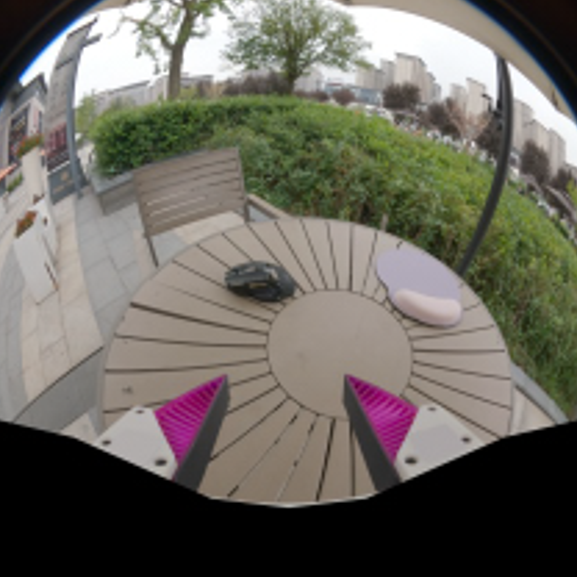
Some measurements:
Q1. From the camera, how far is point (217, 228)?
A1. 202.0 centimeters

Q2. which one closer to camera, point (259, 256) or point (187, 128)?
A2. point (259, 256)

Q3. How much is the distance from point (148, 306) to point (375, 187)?
A3. 180.4 centimeters

Q4. From this vantage point, how far off is point (148, 306)?
A4. 39.1 centimeters

Q5. Depth estimate for point (417, 425), please.
A5. 8.3 centimeters

Q6. Which is further off, point (148, 289) or point (375, 187)?
A6. point (375, 187)

